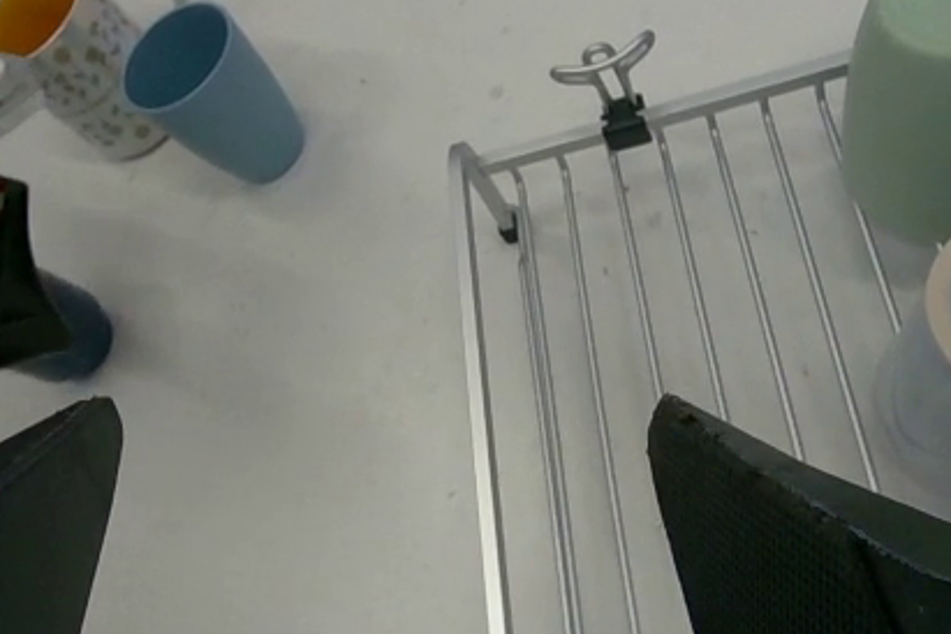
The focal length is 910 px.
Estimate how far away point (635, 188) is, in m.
0.478
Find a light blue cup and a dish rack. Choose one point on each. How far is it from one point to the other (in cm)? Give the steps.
Light blue cup: at (253, 130), depth ≈ 54.7 cm
Dish rack: at (679, 246), depth ≈ 45.4 cm
Offset in the image plane ≈ 23.8 cm
Depth offset = 54.7 − 45.4 = 9.3 cm
Distance = √(offset in the image plane² + depth offset²) = √(23.8² + 9.3²) = 25.6 cm
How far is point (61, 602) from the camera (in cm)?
12.3
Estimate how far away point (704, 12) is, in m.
0.505
